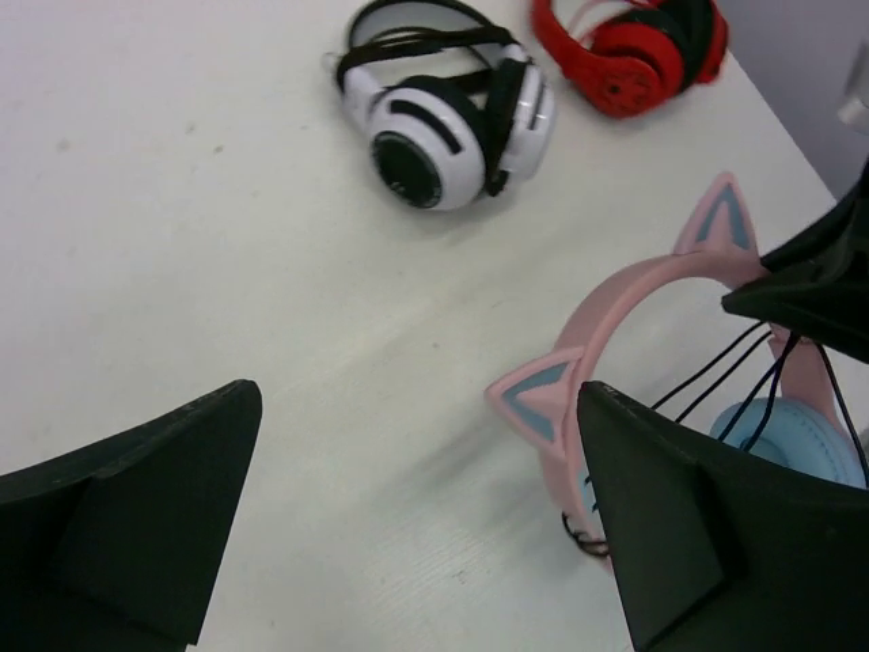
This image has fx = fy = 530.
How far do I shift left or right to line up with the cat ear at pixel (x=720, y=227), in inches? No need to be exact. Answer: Probably 6 inches to the right.
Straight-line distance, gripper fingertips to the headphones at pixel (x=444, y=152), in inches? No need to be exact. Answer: About 10 inches straight-line.
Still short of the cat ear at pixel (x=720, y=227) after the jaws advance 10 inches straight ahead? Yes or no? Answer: No.
